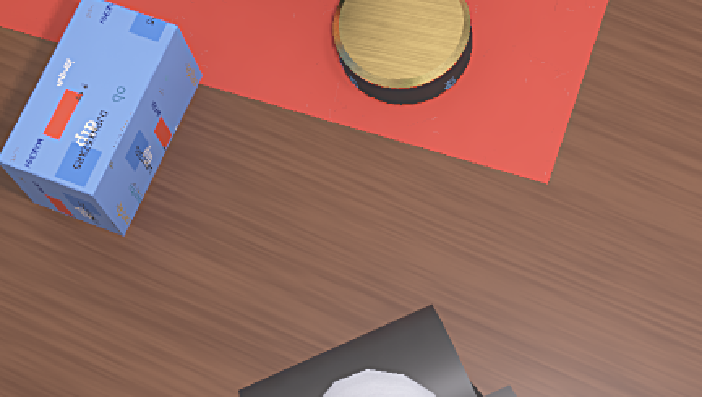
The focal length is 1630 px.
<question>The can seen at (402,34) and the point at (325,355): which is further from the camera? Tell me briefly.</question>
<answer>The can seen at (402,34) is further.</answer>
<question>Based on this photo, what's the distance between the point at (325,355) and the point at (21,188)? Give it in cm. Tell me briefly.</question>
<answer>I'd say 26.7 cm.</answer>
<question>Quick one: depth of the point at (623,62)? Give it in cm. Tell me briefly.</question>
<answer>About 100.7 cm from the camera.</answer>
